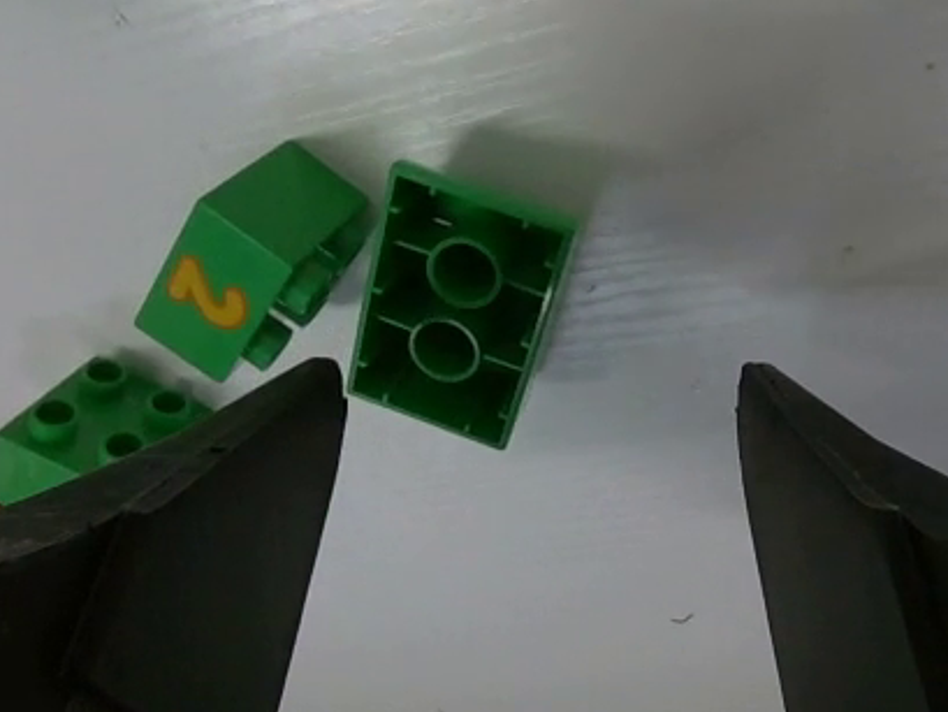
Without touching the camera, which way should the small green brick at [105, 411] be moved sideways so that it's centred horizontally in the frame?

right

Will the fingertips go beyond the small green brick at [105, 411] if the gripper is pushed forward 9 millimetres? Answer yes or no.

no

